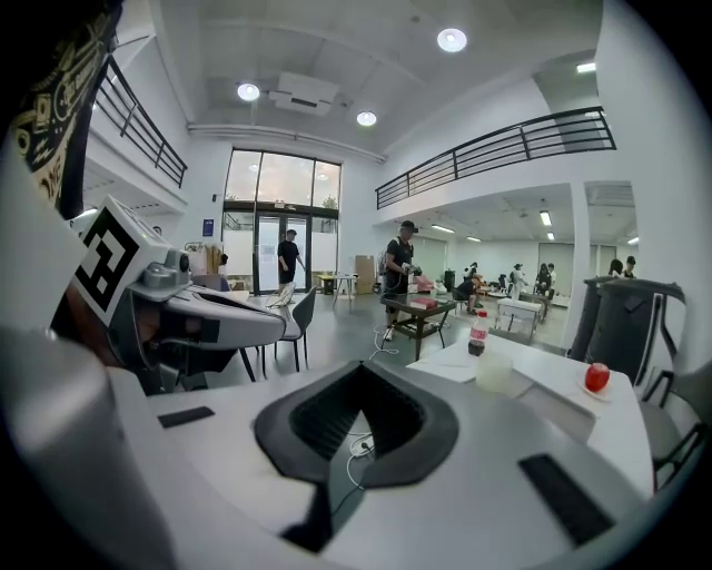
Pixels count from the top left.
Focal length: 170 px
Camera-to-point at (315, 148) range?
~4.43 m
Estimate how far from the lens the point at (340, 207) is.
~5.20 m
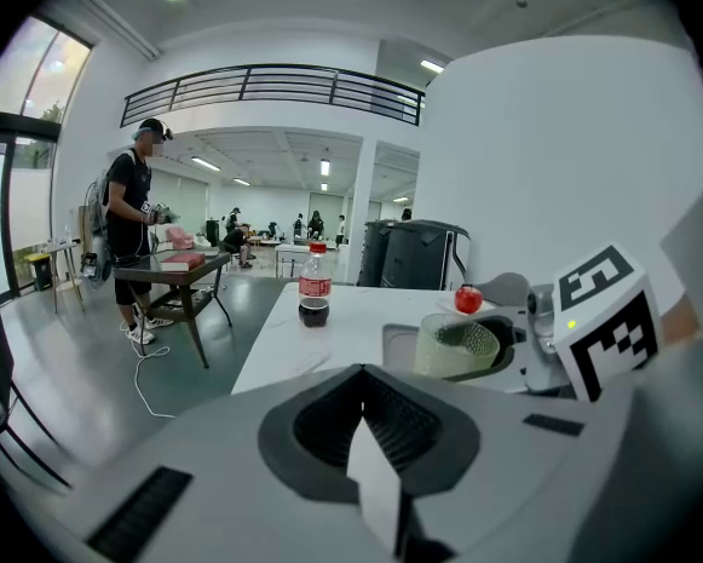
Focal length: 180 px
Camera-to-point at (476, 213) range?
~1.47 m
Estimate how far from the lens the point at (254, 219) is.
~4.75 m
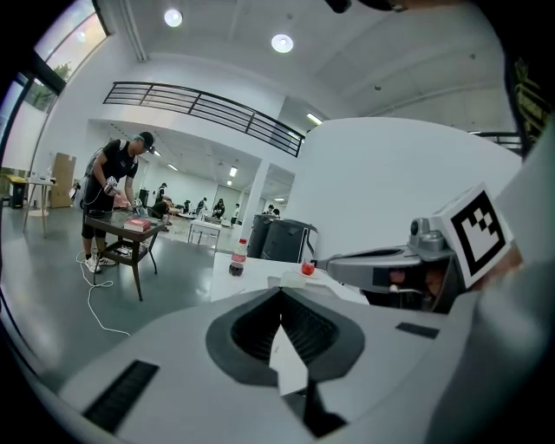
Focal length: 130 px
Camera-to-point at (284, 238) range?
~1.68 m
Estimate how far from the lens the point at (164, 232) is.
~3.27 m
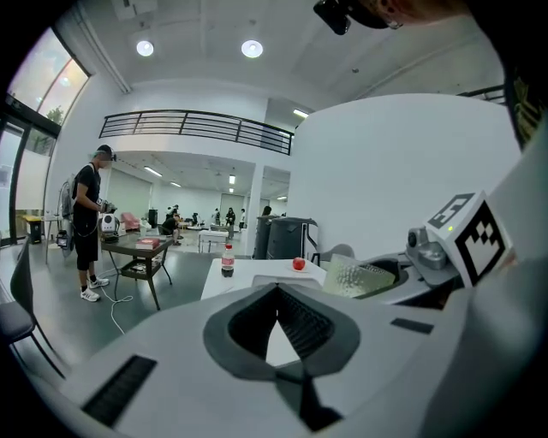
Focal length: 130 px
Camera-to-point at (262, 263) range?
~0.82 m
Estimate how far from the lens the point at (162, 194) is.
~4.85 m
